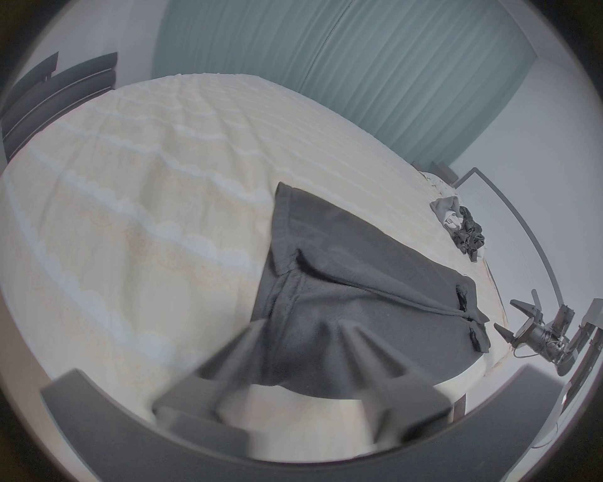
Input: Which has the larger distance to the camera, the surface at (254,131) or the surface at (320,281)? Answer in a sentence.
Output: Of the surface at (254,131) and the surface at (320,281), the more remote from the camera is the surface at (254,131).
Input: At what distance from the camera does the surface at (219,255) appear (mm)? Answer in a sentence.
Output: Relative to the camera, the surface at (219,255) sits at a depth of 116 mm.
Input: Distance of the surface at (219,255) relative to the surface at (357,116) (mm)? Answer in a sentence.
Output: The estimated distance from the surface at (219,255) to the surface at (357,116) is 1640 mm.
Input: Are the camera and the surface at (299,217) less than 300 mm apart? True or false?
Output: true
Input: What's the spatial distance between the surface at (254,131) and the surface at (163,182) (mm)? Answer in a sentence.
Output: The direct distance between the surface at (254,131) and the surface at (163,182) works out to 192 mm.
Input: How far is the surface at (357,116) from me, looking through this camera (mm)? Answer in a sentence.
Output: The photo places the surface at (357,116) at a depth of 1177 mm.
